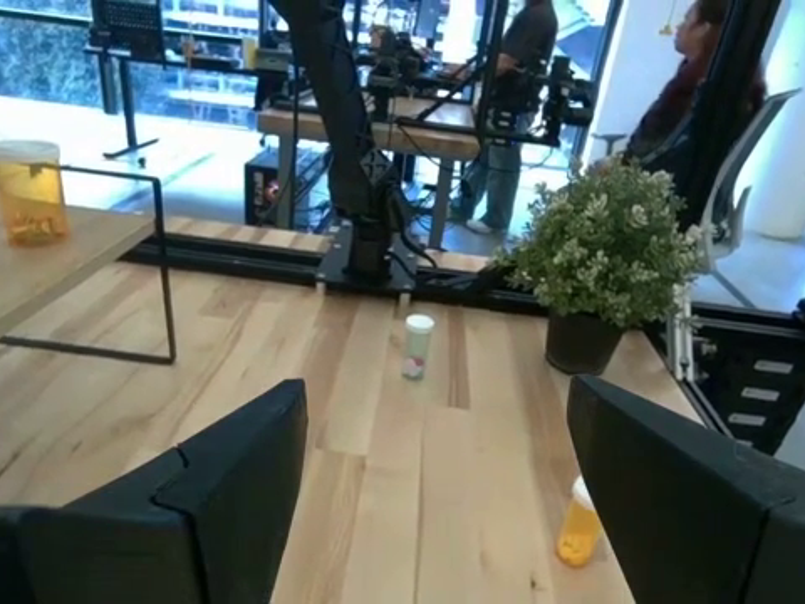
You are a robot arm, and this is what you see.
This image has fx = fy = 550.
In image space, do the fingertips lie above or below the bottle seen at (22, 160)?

below

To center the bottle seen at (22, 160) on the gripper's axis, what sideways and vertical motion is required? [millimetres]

left: 251 millimetres, then up: 26 millimetres

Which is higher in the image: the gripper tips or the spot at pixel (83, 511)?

the gripper tips

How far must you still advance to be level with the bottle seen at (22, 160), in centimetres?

26.7 centimetres

